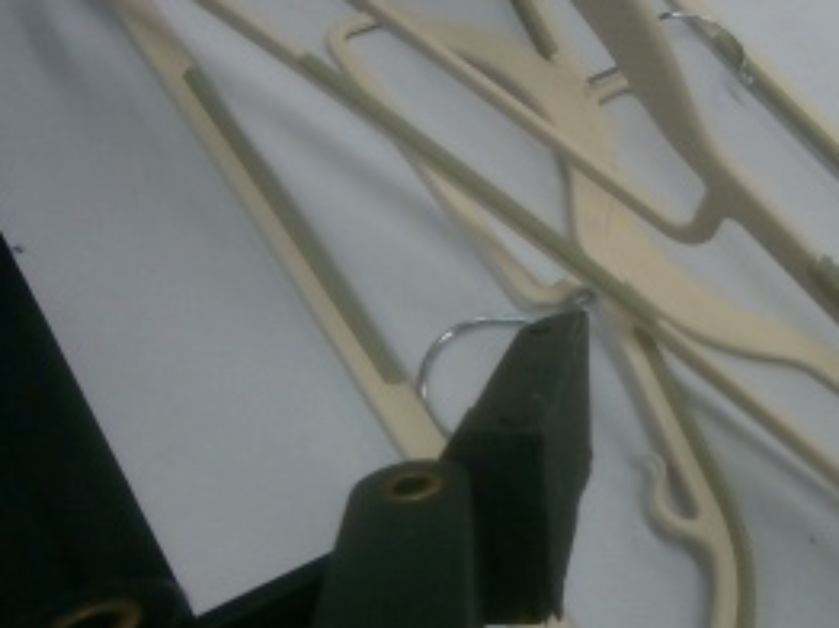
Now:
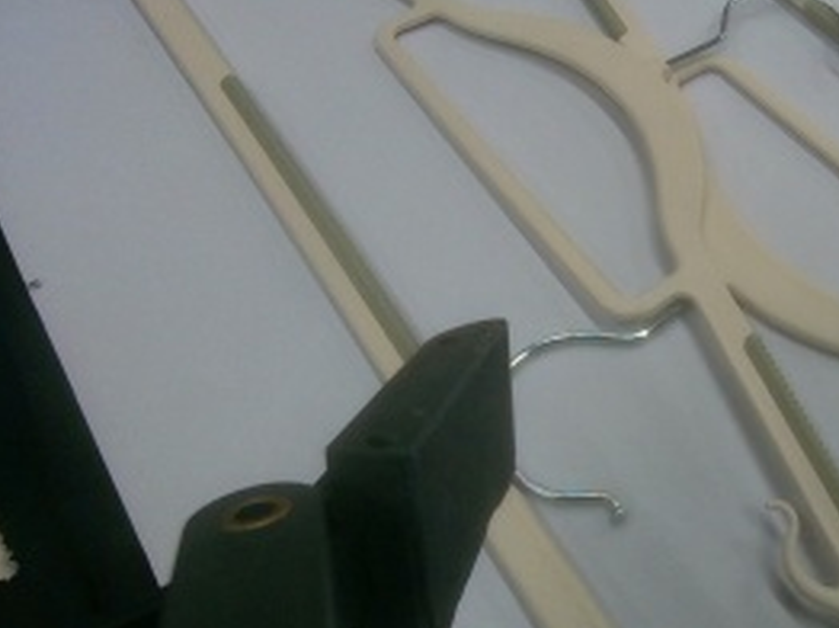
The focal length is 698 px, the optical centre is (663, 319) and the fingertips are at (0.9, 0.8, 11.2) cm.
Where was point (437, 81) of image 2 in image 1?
[382, 83]
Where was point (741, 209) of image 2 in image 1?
[642, 217]
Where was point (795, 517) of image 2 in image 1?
[664, 465]
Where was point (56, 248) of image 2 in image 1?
[37, 218]
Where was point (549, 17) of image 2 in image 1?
[486, 31]
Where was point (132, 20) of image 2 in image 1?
[97, 8]
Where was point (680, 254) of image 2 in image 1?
[589, 253]
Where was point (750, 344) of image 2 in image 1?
[640, 330]
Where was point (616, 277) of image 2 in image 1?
[534, 270]
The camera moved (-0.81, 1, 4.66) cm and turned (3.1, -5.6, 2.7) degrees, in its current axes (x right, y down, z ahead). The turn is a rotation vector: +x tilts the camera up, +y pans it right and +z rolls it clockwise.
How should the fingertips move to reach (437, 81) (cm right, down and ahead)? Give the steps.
In image 1: (382, 83)
Lens distortion: small
Corrected for the turn = (382, 83) rotated by (-3.1, 5.6, -2.7) degrees = (453, 143)
Disparity in y = 143 − 81 = 62 px
Pixels from centre = 143 − 319 = -176 px
Depth = (focal length × move down − pixels from centre × move ahead) ÷ disparity = (698 × 1 − (-176) × 4.66) ÷ 62 = (698 − (-820.16)) ÷ 62 = 1518.16 ÷ 62 = 24.5 cm
Right of the camera = (x − centre x) × depth ÷ focal length = (437 − 663) × 24.5 ÷ 698 = -7.9 cm
Down from the camera = (y − centre y) × depth ÷ focal length = (81 − 319) × 24.5 ÷ 698 = -8.4 cm
From the fingertips = (right, down, depth) − fingertips = (-7.9, -8.4, 24.5) − (0.9, 0.8, 11.2) = (-8.8, -9.2, 13.3) cm
Between the fingers? no
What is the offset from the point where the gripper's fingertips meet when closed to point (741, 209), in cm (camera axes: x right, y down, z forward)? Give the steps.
In image 1: (642, 217)
Lens distortion: small
Corrected for the turn = (642, 217) rotated by (-3.1, 5.6, -2.7) degrees = (706, 255)
Disparity in y = 255 − 209 = 46 px
Pixels from centre = 255 − 319 = -64 px
Depth = (focal length × move down − pixels from centre × move ahead) ÷ disparity = (698 × 1 − (-64) × 4.66) ÷ 46 = (698 − (-298.24)) ÷ 46 = 996.24 ÷ 46 = 21.7 cm
Right of the camera = (x − centre x) × depth ÷ focal length = (741 − 663) × 21.7 ÷ 698 = 2.4 cm
Down from the camera = (y − centre y) × depth ÷ focal length = (209 − 319) × 21.7 ÷ 698 = -3.4 cm
From the fingertips = (right, down, depth) − fingertips = (2.4, -3.4, 21.7) − (0.9, 0.8, 11.2) = (1.5, -4.2, 10.5) cm
Between the fingers? no
